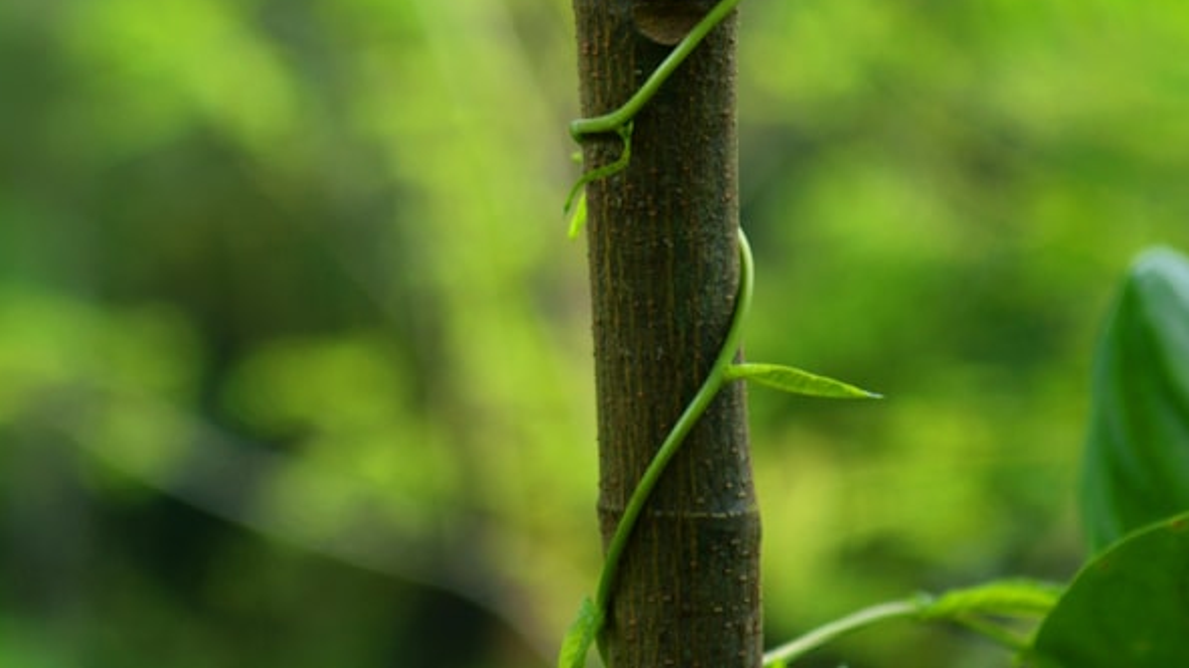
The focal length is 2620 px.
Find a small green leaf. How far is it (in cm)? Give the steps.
Position in the image: (795, 381)
Opposite edges: (725, 371), (880, 397)
Span in pixels = √((880 - 725)² + (397 - 371)²) = 157 px
True span ≈ 2.4 cm
Depth = focal length × true span / span in pixels = 2620 × 2.4 / 157 = 40.1 cm
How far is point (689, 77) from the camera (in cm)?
40.4
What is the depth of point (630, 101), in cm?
40.5
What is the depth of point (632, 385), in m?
0.41
